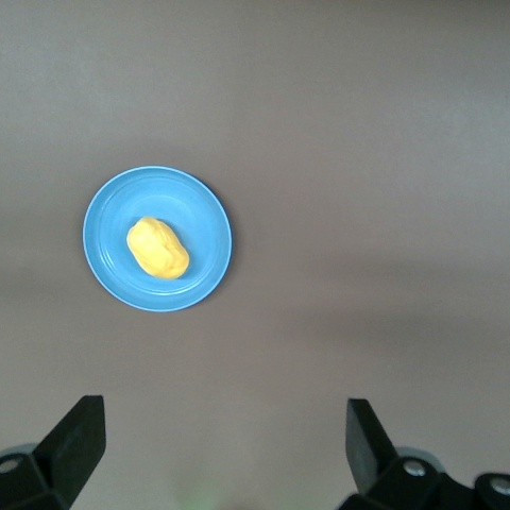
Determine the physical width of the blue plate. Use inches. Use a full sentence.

In reality, the blue plate is 7.8in wide.

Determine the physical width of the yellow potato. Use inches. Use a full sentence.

In reality, the yellow potato is 2.2in wide.

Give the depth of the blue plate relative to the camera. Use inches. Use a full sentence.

Looking through the camera, the blue plate is about 21.6in away.

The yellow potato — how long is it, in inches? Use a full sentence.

The maximum extent of the yellow potato is roughly 3.4in.

